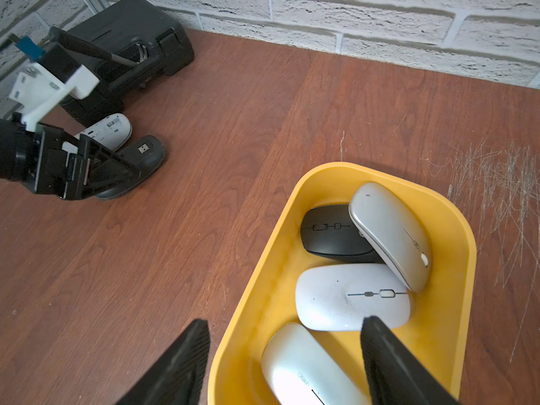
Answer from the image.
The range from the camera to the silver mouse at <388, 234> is 8 inches.
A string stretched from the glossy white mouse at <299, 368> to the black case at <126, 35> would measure 21 inches.
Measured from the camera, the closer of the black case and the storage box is the storage box.
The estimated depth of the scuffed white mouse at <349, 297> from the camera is 9 inches.
